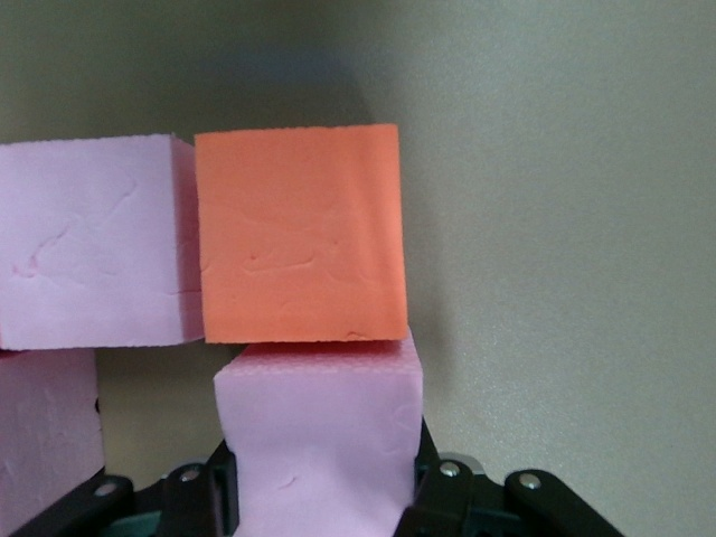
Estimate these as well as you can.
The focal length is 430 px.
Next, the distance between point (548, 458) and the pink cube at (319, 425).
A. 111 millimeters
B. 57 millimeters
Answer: A.
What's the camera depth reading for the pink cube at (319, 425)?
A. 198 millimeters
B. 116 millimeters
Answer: B.
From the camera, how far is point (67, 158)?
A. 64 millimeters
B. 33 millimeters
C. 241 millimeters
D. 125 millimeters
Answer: D.
